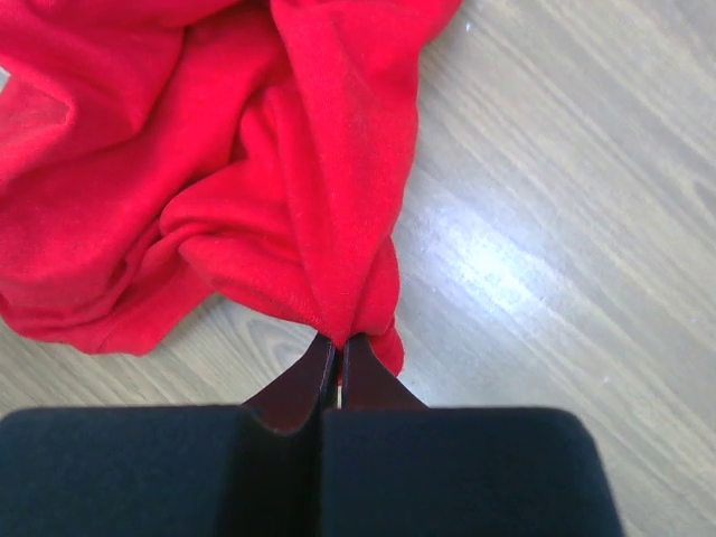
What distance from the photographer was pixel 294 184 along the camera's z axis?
0.492 ft

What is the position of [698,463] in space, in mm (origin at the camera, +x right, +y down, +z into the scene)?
(184, 105, 237)

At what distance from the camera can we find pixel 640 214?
224mm

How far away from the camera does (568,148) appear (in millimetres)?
222

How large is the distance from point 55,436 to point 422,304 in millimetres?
209

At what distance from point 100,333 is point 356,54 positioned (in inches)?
7.09

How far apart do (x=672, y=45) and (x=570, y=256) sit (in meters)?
0.115

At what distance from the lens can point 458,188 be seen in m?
0.227

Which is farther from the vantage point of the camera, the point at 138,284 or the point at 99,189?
the point at 138,284

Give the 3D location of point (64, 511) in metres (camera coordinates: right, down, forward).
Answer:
(-0.020, 0.016, 0.029)

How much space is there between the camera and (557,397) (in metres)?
0.236

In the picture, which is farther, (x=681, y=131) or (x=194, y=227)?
(x=681, y=131)

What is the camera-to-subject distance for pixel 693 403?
23.4 cm

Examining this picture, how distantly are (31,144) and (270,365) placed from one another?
14.6 cm

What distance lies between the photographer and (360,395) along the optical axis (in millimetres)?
84

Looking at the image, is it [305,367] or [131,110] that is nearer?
[305,367]

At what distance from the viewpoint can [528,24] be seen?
0.217 m

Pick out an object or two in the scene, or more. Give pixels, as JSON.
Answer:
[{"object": "cloth", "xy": [280, 168]}]
